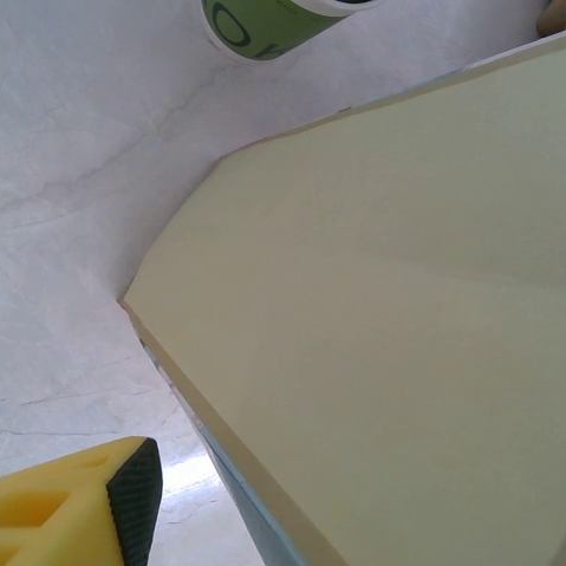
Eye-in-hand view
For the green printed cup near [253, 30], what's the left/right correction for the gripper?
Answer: 1.9 cm to the left
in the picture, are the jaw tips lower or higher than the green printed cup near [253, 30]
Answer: lower
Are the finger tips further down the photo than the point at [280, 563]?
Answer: no
